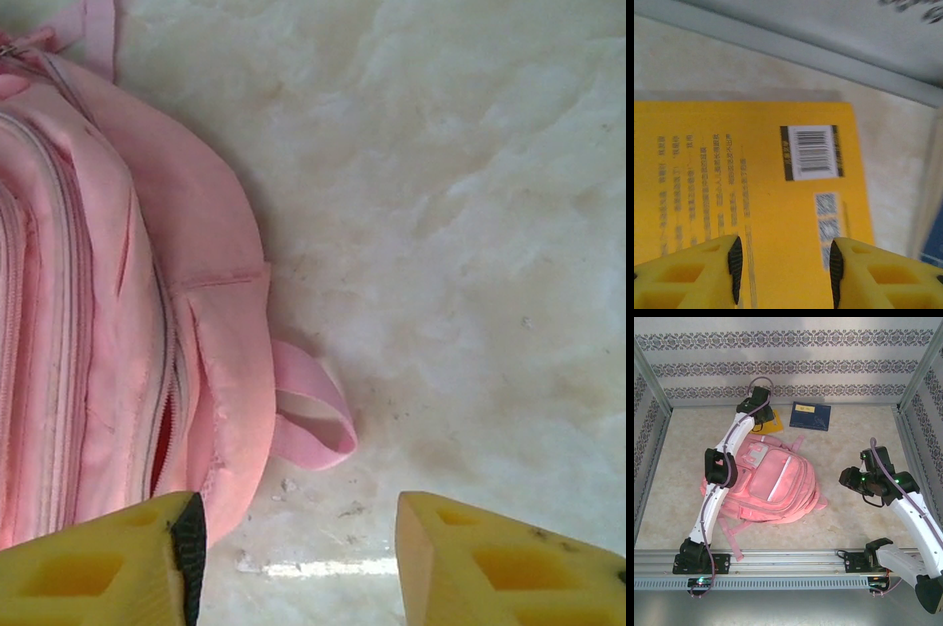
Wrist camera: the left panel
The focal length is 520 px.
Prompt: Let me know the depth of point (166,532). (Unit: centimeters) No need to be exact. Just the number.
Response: 7

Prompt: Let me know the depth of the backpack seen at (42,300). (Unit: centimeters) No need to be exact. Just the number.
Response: 22

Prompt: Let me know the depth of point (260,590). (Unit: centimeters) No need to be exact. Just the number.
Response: 30

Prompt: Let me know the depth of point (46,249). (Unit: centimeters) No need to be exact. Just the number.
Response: 22

